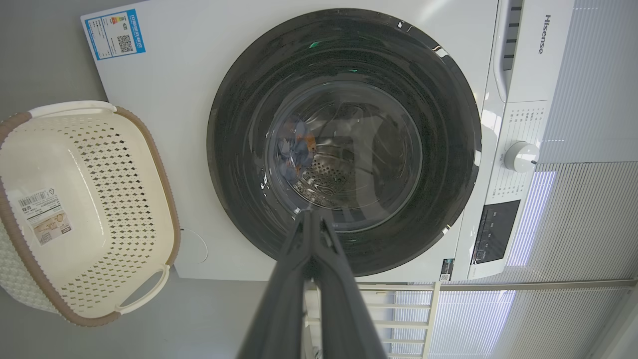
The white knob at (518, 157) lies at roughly 39.2 centimeters from the camera.
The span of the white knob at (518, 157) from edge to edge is 5.3 centimeters.
